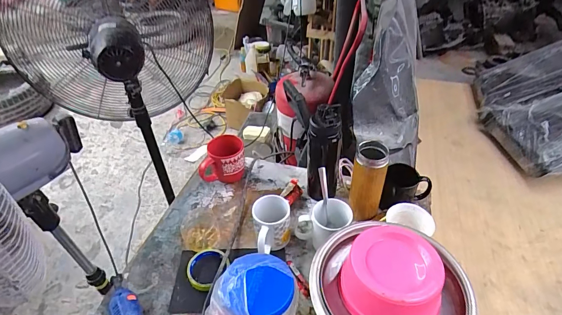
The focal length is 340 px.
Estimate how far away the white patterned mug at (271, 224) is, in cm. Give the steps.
Edge pixels: (268, 194), (268, 253)
Actual size: about 12.7 cm
Size in pixels = 253 - 194 = 59 px
Depth = focal length * actual size / size in pixels = 340 * 12.7 / 59 = 73.2 cm
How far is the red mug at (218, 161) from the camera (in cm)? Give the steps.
Edge pixels: (224, 134), (224, 182)
Actual size: about 12.7 cm
Size in pixels = 182 - 134 = 48 px
Depth = focal length * actual size / size in pixels = 340 * 12.7 / 48 = 90.0 cm
